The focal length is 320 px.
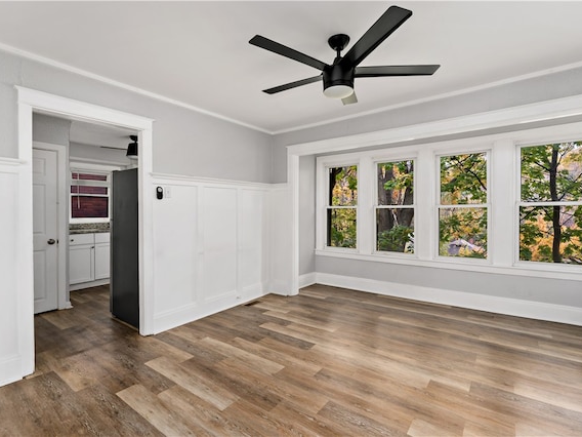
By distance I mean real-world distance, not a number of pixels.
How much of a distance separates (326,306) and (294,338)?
1286 millimetres

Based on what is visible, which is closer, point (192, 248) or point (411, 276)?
point (192, 248)

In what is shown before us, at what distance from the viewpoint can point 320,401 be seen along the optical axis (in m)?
2.37

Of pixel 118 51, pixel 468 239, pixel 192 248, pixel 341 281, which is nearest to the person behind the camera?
pixel 118 51

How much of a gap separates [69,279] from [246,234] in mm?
2852

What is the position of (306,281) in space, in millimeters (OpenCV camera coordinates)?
(292, 1176, 6001)

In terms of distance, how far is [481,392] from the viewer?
2491 mm

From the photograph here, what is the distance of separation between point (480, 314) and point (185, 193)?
4.19 m

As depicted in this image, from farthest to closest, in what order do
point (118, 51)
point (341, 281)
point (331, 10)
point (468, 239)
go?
point (341, 281)
point (468, 239)
point (118, 51)
point (331, 10)

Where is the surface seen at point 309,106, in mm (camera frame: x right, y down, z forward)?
(243, -1456, 4175)

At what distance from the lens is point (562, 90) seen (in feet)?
10.5

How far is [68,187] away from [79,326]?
2.12 m

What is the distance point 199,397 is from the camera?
2.40m

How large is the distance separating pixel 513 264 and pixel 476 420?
2.98 metres

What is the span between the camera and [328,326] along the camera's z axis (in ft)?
12.8

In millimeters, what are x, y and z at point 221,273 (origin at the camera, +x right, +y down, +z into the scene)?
(-985, 778, 4537)

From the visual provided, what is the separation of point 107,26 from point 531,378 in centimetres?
433

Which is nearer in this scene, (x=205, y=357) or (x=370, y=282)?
(x=205, y=357)

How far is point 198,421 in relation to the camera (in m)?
2.14

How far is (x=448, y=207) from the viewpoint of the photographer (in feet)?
16.4

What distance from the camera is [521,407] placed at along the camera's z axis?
7.56 ft

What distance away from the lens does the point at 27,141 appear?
2706mm

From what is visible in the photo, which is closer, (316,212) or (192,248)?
(192,248)
